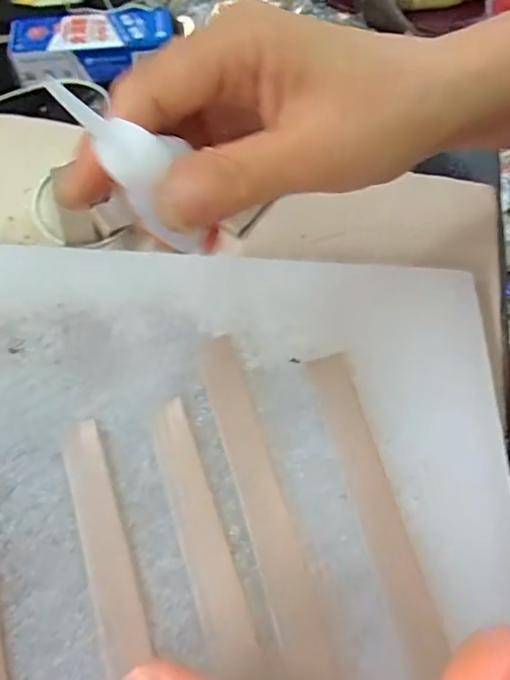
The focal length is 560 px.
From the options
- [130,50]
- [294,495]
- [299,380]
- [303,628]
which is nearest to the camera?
[303,628]

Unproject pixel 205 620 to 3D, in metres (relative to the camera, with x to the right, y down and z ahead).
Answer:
(-0.016, 0.092, 0.183)

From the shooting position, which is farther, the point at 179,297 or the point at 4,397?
the point at 179,297

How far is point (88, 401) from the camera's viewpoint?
220 millimetres

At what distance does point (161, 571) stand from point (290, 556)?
0.145ft

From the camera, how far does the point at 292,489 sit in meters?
0.204

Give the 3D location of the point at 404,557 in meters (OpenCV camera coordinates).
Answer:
(0.052, 0.076, 0.194)

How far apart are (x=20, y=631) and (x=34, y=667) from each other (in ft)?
0.039

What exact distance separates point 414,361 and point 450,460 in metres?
0.044

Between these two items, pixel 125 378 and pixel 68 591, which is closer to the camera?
pixel 68 591

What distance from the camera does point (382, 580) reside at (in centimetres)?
19.0

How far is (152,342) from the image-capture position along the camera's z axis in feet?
0.769

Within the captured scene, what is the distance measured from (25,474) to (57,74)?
274mm

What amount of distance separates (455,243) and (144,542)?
0.212 metres

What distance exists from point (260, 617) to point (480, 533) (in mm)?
83

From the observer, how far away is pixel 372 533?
7.76 inches

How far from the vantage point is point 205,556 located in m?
0.193

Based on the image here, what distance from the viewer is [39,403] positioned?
0.220 metres

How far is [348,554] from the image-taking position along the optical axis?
19.4cm

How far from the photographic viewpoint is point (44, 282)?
24.6 cm

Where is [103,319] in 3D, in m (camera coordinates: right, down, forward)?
(-0.065, -0.009, 0.238)

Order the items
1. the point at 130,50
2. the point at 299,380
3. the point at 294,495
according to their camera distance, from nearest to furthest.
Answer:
the point at 294,495 < the point at 299,380 < the point at 130,50
